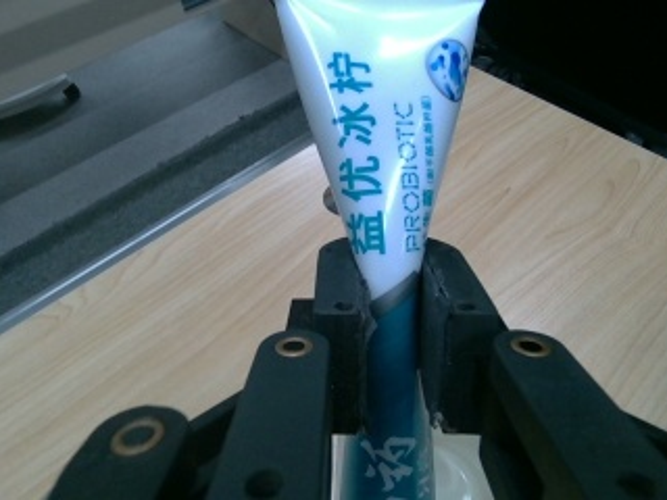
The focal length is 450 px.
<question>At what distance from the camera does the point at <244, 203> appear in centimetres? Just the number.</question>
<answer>43.5</answer>
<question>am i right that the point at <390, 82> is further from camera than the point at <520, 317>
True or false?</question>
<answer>False.</answer>
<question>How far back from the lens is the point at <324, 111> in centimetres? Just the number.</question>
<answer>8.2</answer>
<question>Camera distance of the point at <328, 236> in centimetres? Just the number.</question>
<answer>40.2</answer>
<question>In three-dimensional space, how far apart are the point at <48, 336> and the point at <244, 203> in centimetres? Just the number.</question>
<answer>19.7</answer>
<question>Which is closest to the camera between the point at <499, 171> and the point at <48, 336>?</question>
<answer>point at <48, 336></answer>
